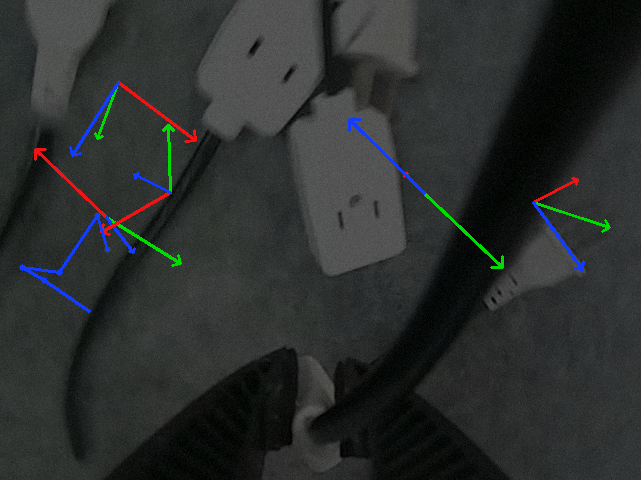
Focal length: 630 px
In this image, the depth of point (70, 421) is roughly 8.9 in.
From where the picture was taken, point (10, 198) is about 7.9 in away.
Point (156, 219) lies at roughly 8.3 in from the camera.
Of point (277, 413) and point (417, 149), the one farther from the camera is point (417, 149).
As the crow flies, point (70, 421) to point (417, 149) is 6.1 in.
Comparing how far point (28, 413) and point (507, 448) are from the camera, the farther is point (507, 448).
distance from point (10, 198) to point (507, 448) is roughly 8.6 in
